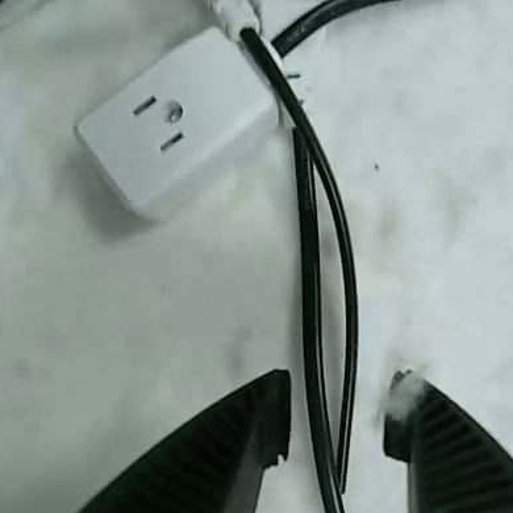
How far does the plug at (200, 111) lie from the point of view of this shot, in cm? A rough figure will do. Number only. 16
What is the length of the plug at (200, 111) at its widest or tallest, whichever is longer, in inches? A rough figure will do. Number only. 2
